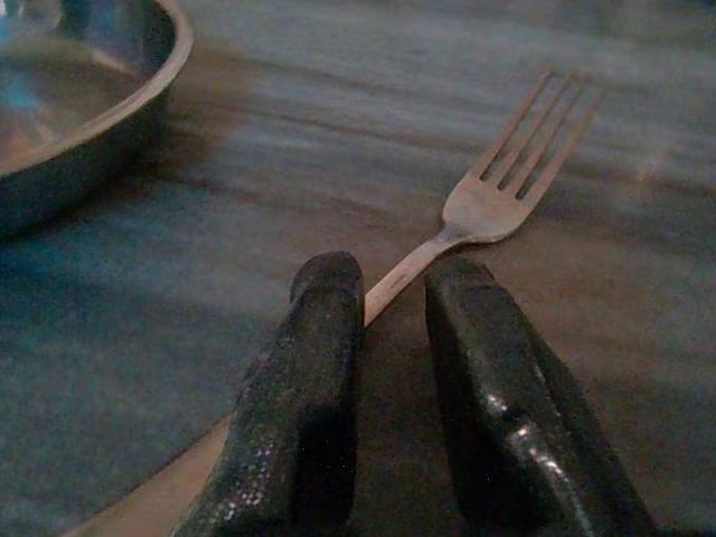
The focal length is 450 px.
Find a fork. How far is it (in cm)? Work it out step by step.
Position in the image: (498, 192)
Endpoints: (456, 186), (513, 231)
Apparent size = √((513 − 456)² + (231 − 186)²) = 73 px
Real size ≈ 2.4 cm
Depth = focal length × real size ÷ apparent size = 450 × 2.4 ÷ 73 = 14.8 cm
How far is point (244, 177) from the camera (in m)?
0.145
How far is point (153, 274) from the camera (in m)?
0.112
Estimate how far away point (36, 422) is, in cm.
8.9
